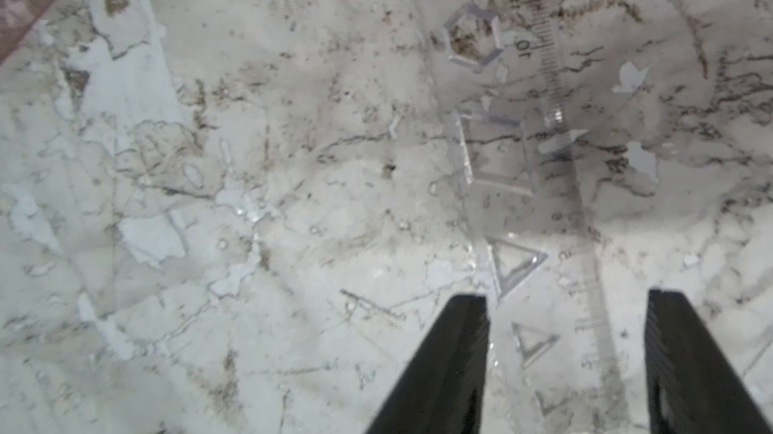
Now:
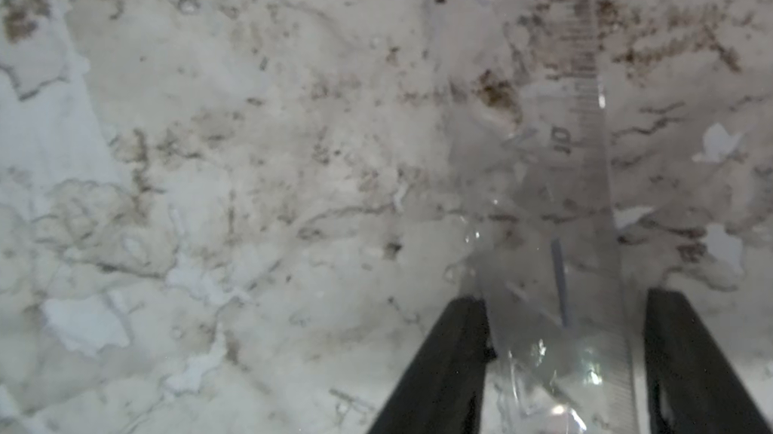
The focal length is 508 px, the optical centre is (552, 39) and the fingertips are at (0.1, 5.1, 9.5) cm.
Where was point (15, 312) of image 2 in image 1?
[98, 230]
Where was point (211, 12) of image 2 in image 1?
out of view
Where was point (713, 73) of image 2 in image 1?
[622, 23]
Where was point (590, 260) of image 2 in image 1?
[540, 174]
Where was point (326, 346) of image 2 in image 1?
[338, 252]
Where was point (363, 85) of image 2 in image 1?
[366, 40]
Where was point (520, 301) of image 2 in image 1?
[490, 209]
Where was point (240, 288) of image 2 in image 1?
[271, 205]
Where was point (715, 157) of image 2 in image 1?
[629, 88]
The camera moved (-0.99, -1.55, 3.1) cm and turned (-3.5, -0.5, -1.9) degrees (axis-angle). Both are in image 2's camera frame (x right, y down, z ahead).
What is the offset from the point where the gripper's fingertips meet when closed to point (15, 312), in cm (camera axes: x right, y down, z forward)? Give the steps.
Match in image 1: (98, 230)
Lens distortion: small
Corrected for the turn = (98, 230) rotated by (3.5, 0.5, 1.9) degrees = (109, 180)
Shift in y = 180 - 312 = -132 px
Pixels from centre = 180 - 39 = 141 px
Depth = (focal length * move down - pixels from centre * move ahead) / shift = (508 * (-1.55) - 141 * 3.1) / (-132) = (-787.4 - 437.1) / (-132) = -1224.5 / (-132) = 9.3 cm
Right of the camera: about -9.9 cm
Down from the camera: about 4.6 cm
Offset = (right, down, depth) - fingertips = (-9.9, 4.6, 9.3) - (0.1, 5.1, 9.5) = (-10.0, -0.5, -0.2) cm
Between the fingers? no
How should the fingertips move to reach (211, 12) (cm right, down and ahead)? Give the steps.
Match in image 1: out of view, so can't triangulate
Depth by eye: about 8.2 cm
Right of the camera = (x - centre x) * depth / focal length = (211 - 552) * 8.2 / 508 = -5.5 cm
Down from the camera = (y - centre y) * depth / focal length = (12 - 39) * 8.2 / 508 = -0.4 cm
Offset = (right, down, depth) - fingertips = (-5.5, -0.4, 8.2) - (0.1, 5.1, 9.5) = (-5.6, -5.5, -1.3) cm
Between the fingers? no
